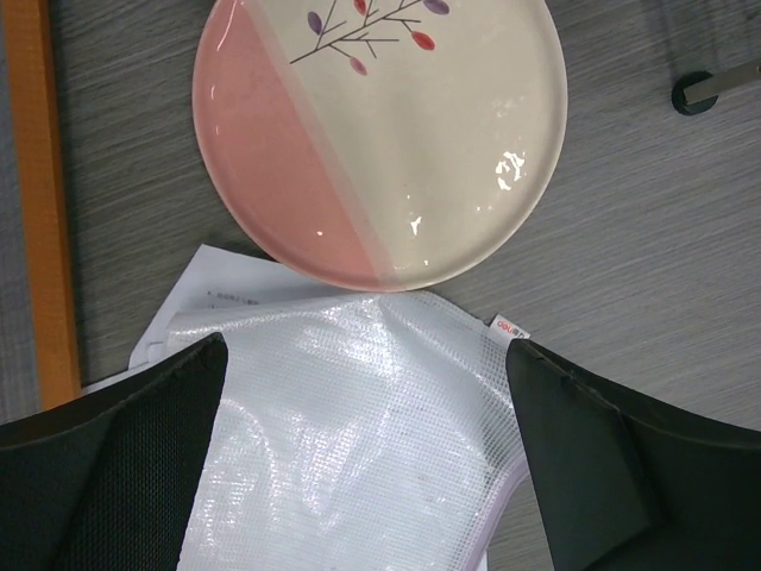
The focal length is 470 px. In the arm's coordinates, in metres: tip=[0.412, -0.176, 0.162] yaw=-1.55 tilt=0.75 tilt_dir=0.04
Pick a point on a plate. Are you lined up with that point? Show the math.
Plate: pixel (378, 136)
Spot straight below the gripper: (376, 290)
Error right in the picture ≈ 0.001 m
Error up in the picture ≈ 0.090 m
Picture right, in the arm's axes = (cos(yaw), sin(yaw)) = (cos(-1.55), sin(-1.55)) = (0.021, -1.000)
Picture up, in the arm's axes = (-sin(yaw), cos(yaw)) = (1.000, 0.021)
Move = error right × picture right + error up × picture up = 0.001 × (0.021, -1.000) + 0.090 × (1.000, 0.021) = (0.090, 0.001) m
New position = tip + move = (0.412, -0.176) + (0.090, 0.001) = (0.502, -0.175) m
Length of the move = √(0.090² + 0.001²) = 0.090 m
Lined up (within 0.02 m)? 0.090 ≥ 0.02, so no
